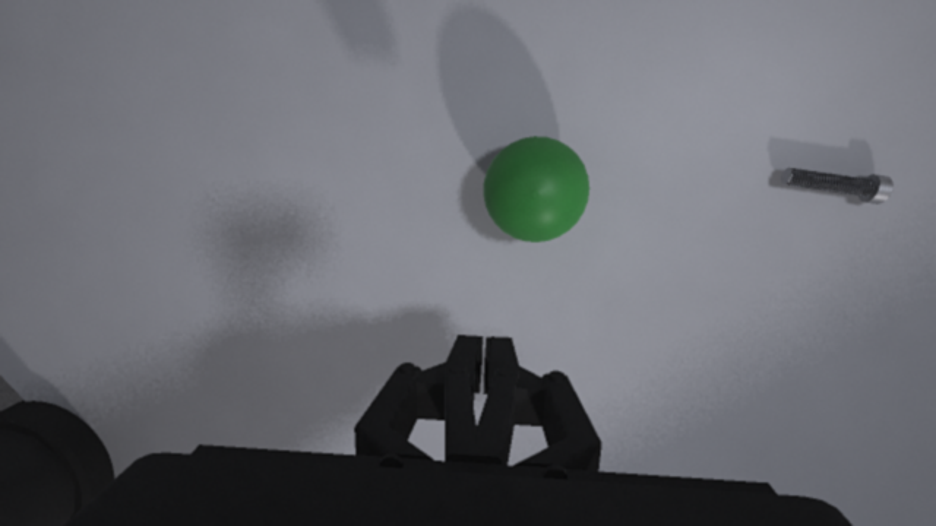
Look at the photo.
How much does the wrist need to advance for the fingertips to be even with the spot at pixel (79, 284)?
~8.9 cm
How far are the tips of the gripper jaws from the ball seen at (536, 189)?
~6.6 cm
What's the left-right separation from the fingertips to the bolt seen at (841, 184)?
15.2 cm to the right
